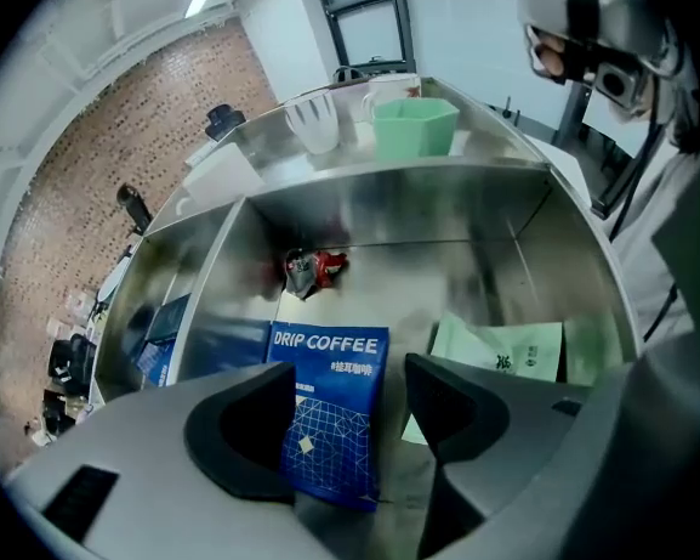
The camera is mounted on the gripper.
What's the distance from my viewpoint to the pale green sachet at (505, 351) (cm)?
Its depth is about 9.7cm.
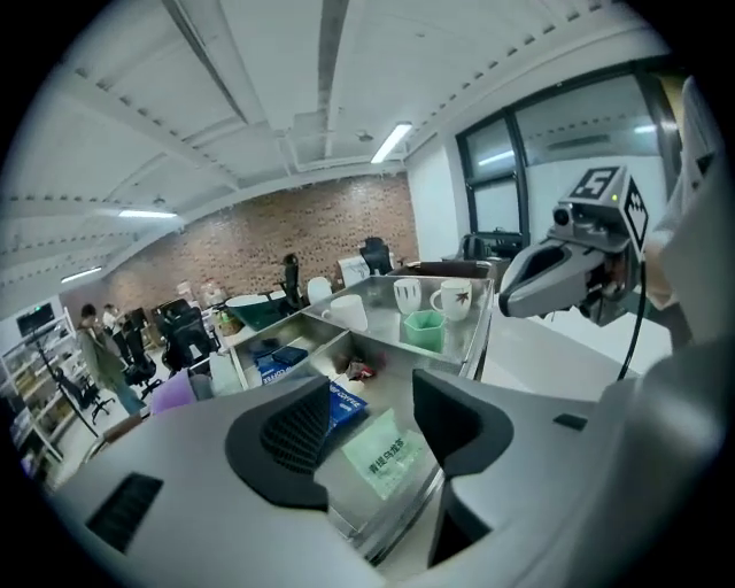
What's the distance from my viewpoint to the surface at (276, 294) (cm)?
Its depth is about 234.0cm.
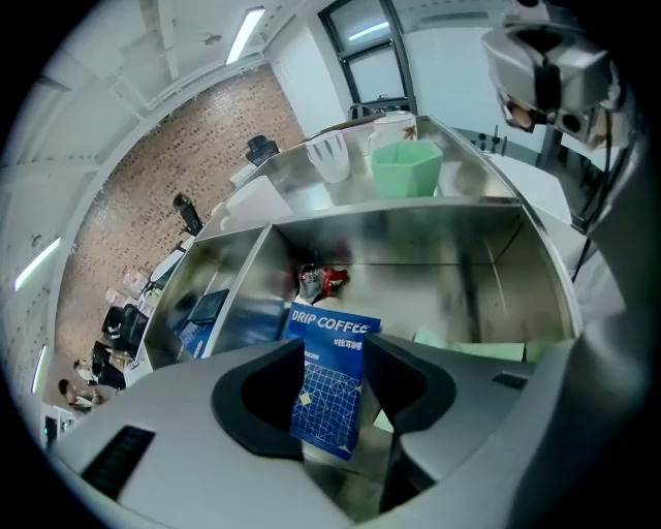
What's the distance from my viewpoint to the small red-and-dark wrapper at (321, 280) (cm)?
Its depth is about 16.8cm.
